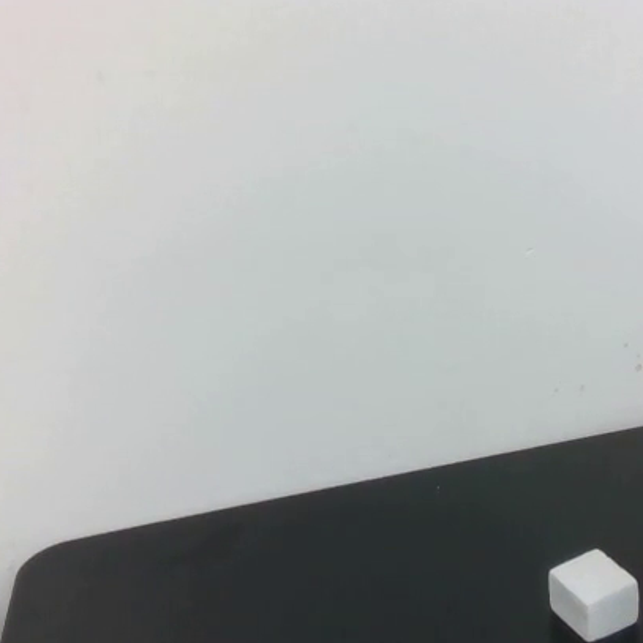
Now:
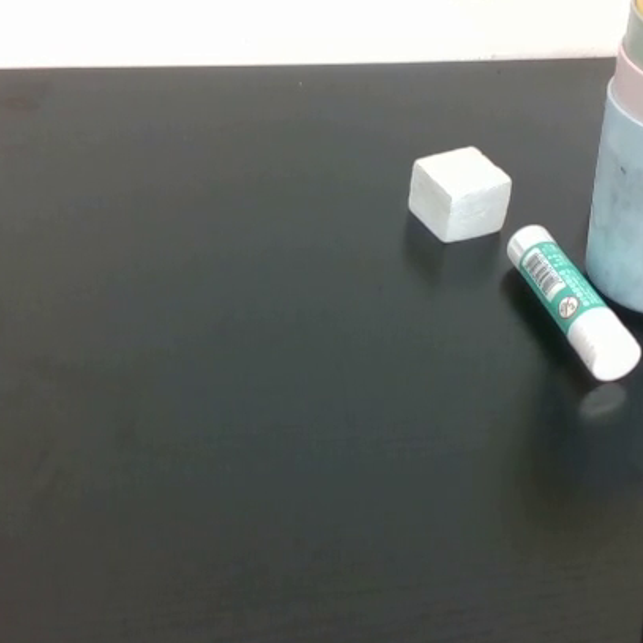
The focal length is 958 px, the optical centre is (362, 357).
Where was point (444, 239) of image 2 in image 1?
[587, 639]
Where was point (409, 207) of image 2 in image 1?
[552, 608]
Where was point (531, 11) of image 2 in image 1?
[625, 390]
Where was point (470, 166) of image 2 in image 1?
[597, 573]
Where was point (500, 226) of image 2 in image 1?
[635, 620]
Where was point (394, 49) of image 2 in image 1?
[512, 440]
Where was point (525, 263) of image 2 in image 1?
out of view
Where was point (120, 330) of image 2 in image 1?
out of view
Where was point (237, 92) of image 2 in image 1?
[386, 507]
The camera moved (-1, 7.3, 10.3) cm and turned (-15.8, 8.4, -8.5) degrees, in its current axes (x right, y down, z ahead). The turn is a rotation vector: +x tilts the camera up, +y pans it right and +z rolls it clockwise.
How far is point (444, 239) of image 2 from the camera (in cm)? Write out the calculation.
Same point in image 1: (587, 639)
Lens distortion: small
Without the rotation = (587, 639) rotated by (15.8, -8.4, 8.5) degrees = (414, 383)
Disparity in y = 383 − 239 = 144 px
Pixels from centre = 383 − 357 = 26 px
Depth = (focal length × move down − pixels from centre × move ahead) ÷ disparity = (958 × 7.3 − 26 × 10.3) ÷ 144 = (6993.4 − 267.8) ÷ 144 = 6725.6 ÷ 144 = 46.7 cm
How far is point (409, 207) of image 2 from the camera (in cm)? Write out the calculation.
Same point in image 1: (552, 608)
Lens distortion: small
Without the rotation = (552, 608) rotated by (15.8, -8.4, 8.5) degrees = (387, 351)
Disparity in y = 351 − 207 = 144 px
Pixels from centre = 351 − 357 = -6 px
Depth = (focal length × move down − pixels from centre × move ahead) ÷ disparity = (958 × 7.3 − (-6) × 10.3) ÷ 144 = (6993.4 − (-61.8)) ÷ 144 = 7055.2 ÷ 144 = 49.0 cm
